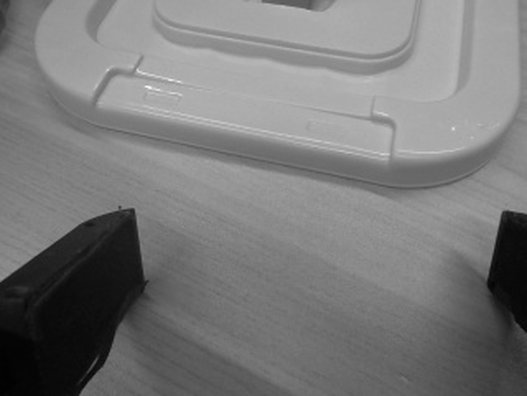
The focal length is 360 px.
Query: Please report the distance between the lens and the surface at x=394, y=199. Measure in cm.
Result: 10.7 centimetres.
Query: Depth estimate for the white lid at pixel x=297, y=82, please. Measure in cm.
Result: 12.3 centimetres.
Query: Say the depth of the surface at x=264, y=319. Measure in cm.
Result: 9.3 centimetres.
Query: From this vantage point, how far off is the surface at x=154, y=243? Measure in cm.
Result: 10.5 centimetres.
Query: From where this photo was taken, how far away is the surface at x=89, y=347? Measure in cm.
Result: 6.6 centimetres.
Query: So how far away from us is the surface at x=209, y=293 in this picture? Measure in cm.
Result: 9.7 centimetres.
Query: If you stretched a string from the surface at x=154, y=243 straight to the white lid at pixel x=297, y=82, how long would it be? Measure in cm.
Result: 7.1 centimetres.
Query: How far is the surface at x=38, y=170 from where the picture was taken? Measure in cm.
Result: 11.9 centimetres.
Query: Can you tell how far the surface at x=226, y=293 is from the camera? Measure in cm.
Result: 9.7 centimetres.
